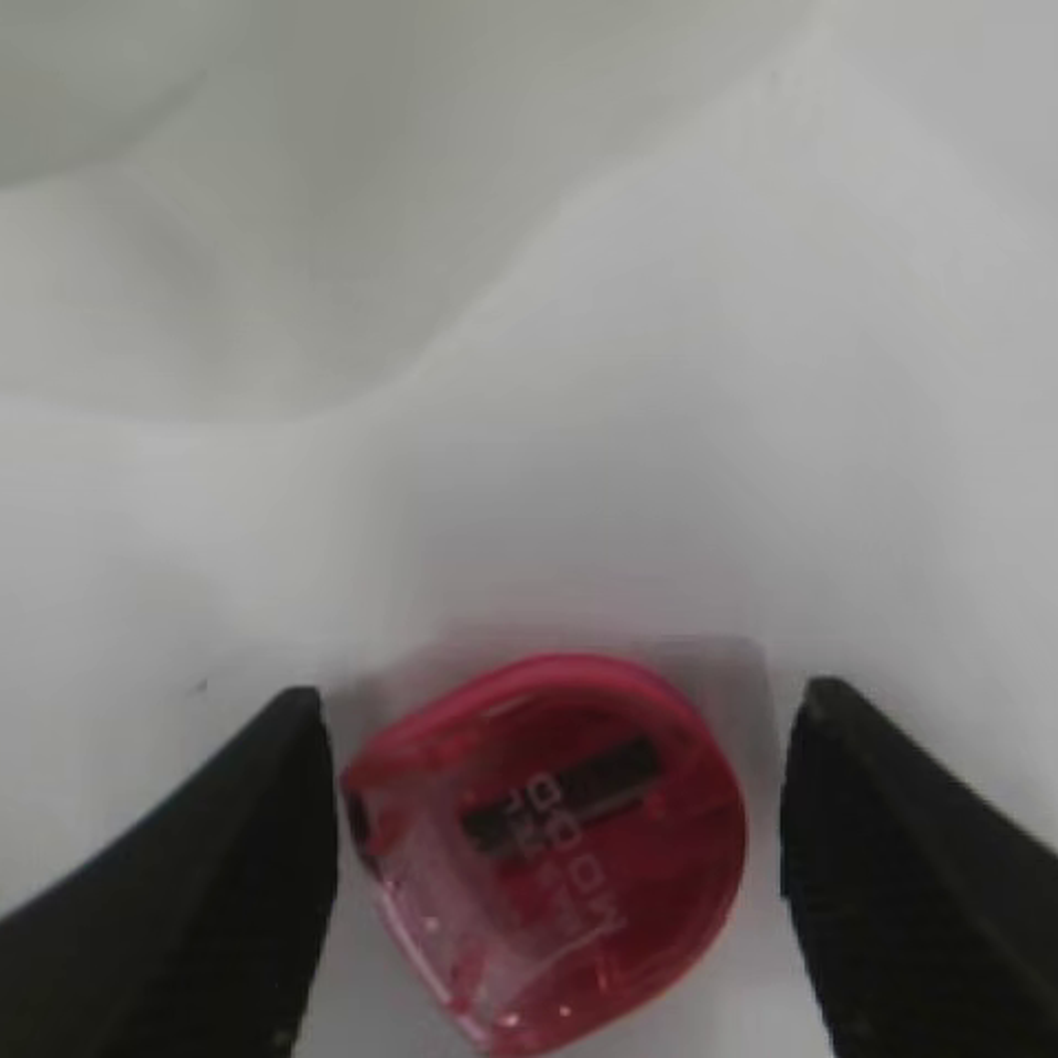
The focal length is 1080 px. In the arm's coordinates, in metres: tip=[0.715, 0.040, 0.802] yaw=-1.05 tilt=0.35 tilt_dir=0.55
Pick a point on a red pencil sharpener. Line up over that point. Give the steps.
Red pencil sharpener: pixel (543, 843)
Spot straight below the gripper: (553, 714)
Gap right in the image ≈ -0.001 m
Gap up in the image ≈ -0.011 m
Image right, in the arm's axes = (cos(yaw), sin(yaw)) = (cos(-1.05), sin(-1.05)) = (0.498, -0.867)
Image up, in the arm's axes = (-sin(yaw), cos(yaw)) = (0.867, 0.498)
Move = gap right × image right + gap up × image up = -0.001 × (0.498, -0.867) + (-0.011) × (0.867, 0.498) = (-0.010, -0.005) m
Target = tip + move = (0.715, 0.040) + (-0.010, -0.005) = (0.705, 0.035) m
Distance to move = √((-0.010)² + (-0.005)²) = 0.011 m
Lined up to begin with (within 0.02 m)? 0.011 < 0.02, so yes
